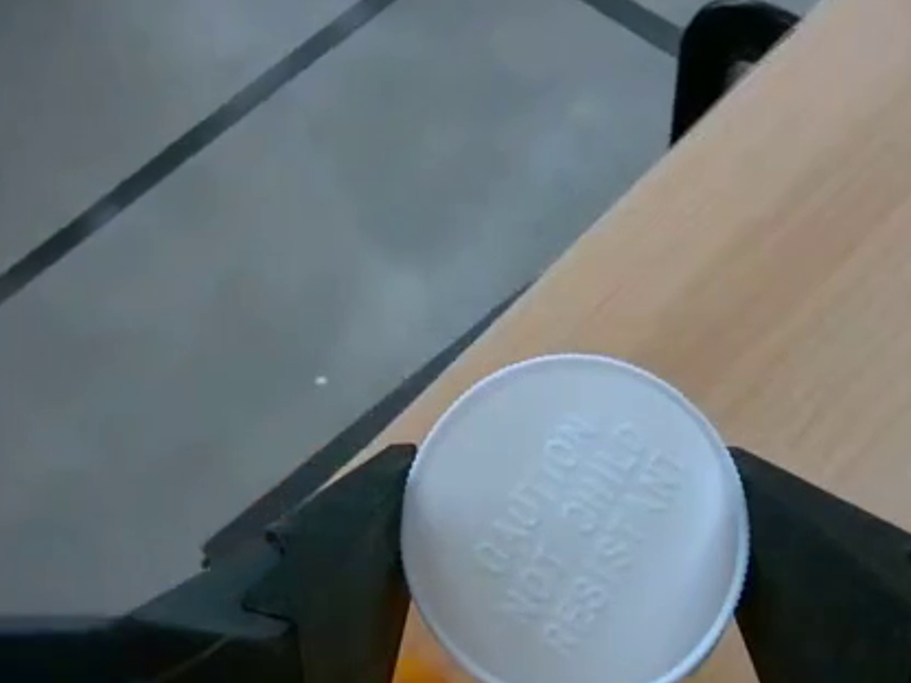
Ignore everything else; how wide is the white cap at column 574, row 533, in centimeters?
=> About 4.5 cm across.
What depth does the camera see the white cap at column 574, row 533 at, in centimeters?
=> Looks like 9.2 cm.
